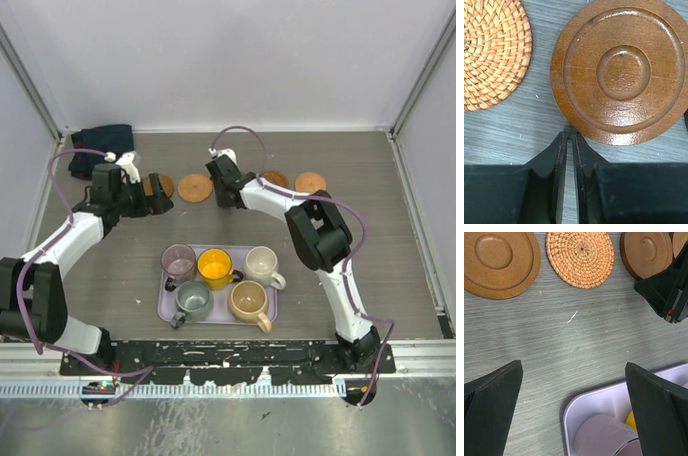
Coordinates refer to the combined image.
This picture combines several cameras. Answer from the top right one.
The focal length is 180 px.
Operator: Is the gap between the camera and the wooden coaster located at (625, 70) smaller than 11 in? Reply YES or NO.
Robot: YES.
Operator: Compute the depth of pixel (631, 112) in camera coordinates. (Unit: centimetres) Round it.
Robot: 14 cm.
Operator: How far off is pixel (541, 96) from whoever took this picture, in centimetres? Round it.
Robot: 15 cm.
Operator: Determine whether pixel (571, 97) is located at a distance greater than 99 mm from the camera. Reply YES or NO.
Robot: YES.
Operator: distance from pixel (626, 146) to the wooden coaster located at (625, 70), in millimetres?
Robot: 63 mm.
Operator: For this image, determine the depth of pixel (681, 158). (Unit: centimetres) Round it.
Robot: 16 cm.
